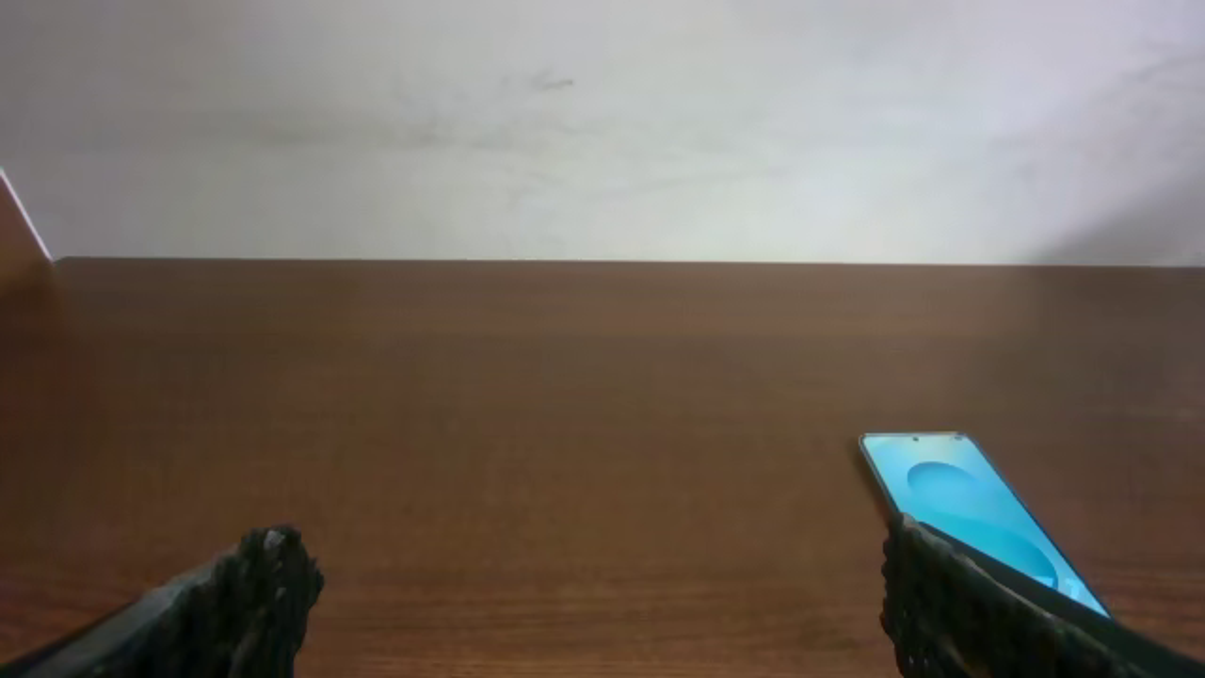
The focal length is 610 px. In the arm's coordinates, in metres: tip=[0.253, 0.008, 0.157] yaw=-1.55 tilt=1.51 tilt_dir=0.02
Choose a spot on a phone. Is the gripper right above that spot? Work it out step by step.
Phone: at (944, 483)
Spot straight below the gripper: below the image
Error right in the image ≈ 0.192 m
Error up in the image ≈ 0.189 m
Image right, in the arm's axes = (cos(yaw), sin(yaw)) = (cos(-1.55), sin(-1.55)) = (0.021, -1.000)
Image up, in the arm's axes = (-sin(yaw), cos(yaw)) = (1.000, 0.021)
Move = error right * image right + error up * image up = 0.192 * (0.021, -1.000) + 0.189 * (1.000, 0.021) = (0.193, -0.188) m
Goal = tip + move = (0.253, 0.008) + (0.193, -0.188) = (0.446, -0.180) m
Length of the move = sqrt(0.193^2 + (-0.188)^2) = 0.269 m
Lined up (within 0.02 m)? 0.269 >= 0.02, so no
